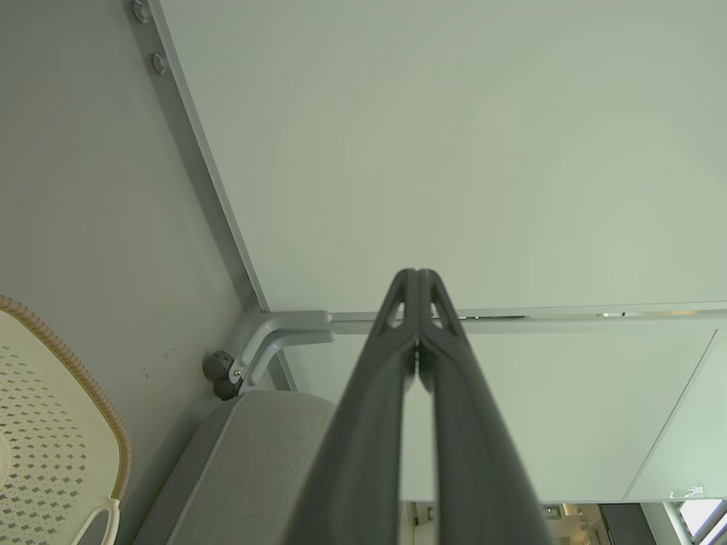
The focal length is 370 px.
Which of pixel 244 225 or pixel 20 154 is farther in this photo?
pixel 244 225

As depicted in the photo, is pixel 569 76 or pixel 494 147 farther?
pixel 494 147

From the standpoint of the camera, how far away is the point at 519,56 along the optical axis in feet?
1.85

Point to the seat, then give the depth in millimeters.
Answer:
(254,454), 680 millimeters

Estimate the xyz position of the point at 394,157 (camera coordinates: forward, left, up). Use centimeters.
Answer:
(69.6, -6.1, 21.9)

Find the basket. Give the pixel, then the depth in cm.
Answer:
(42, 425), 44.7 cm

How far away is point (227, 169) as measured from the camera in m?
0.76

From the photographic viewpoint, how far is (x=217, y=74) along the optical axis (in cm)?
66.1

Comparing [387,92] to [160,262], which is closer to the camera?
[387,92]

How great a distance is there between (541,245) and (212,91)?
702 mm

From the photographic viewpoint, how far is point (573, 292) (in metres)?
0.81

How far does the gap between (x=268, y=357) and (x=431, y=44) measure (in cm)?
77.7

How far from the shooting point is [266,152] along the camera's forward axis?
73.0cm

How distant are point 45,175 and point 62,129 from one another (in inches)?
2.82

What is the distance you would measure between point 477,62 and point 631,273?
1.828ft

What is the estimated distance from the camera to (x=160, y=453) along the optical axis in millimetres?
706

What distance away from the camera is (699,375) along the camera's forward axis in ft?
2.90

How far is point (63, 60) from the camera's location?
1.753ft

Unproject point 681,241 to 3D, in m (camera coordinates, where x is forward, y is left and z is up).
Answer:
(0.686, -0.655, 0.064)
